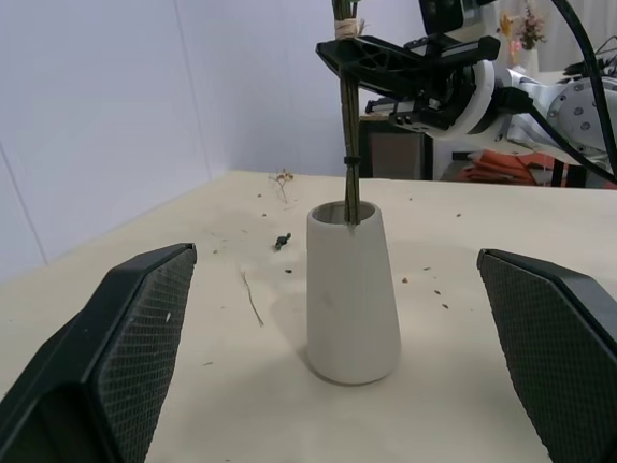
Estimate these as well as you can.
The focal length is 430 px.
What's the camera's distance to the spot at (142,300)?
A. 137 mm
B. 37 mm
C. 20 mm
D. 72 mm
D. 72 mm
From where this photo was taken, how far away is the spot at (324,447)?
A. 434 mm
B. 274 mm
B. 274 mm
Based on this photo, what's the distance between the spot at (314,225) and the spot at (324,447)?
A. 93 mm
B. 146 mm
C. 59 mm
B. 146 mm
Tell me how far it is between the spot at (225,352) and the spot at (75,347).
A. 1277 mm
B. 645 mm
C. 2528 mm
D. 326 mm
D. 326 mm
which of the spot at (225,352) and the spot at (330,210) does the camera see from farther away
A. the spot at (225,352)
B. the spot at (330,210)
A. the spot at (225,352)
Can you tell me which is farther away, the spot at (75,347) or the spot at (277,184)?
A. the spot at (75,347)
B. the spot at (277,184)
B. the spot at (277,184)
The spot at (314,225) — depth?
A. 288 mm
B. 158 mm
A. 288 mm
